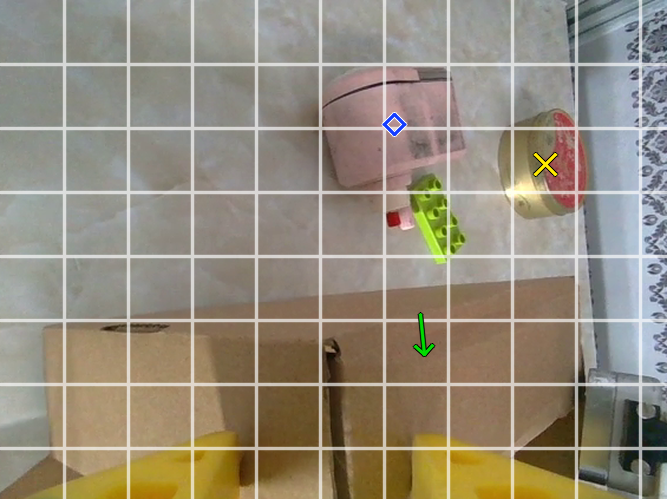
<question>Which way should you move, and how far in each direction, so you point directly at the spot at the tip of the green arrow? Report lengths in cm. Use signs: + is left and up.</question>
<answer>[-2.1, 1.5]</answer>
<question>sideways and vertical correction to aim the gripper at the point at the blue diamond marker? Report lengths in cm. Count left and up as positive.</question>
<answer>[-4.0, 3.9]</answer>
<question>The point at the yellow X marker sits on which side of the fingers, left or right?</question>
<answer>right</answer>
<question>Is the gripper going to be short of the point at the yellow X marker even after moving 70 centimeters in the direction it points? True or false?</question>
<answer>false</answer>
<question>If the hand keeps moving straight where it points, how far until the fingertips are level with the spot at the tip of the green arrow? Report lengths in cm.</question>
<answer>1.4</answer>
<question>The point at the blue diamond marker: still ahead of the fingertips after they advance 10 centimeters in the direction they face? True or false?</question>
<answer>true</answer>
